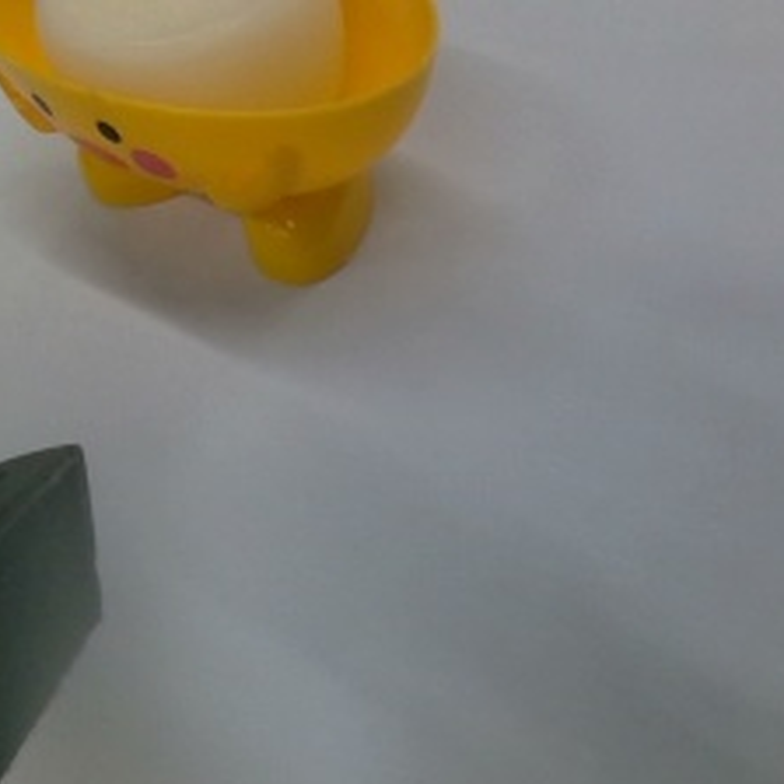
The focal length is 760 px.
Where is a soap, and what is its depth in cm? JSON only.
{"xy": [190, 54], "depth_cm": 15.7}
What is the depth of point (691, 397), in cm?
16.6
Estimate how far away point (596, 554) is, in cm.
15.1
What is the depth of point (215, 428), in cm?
17.6
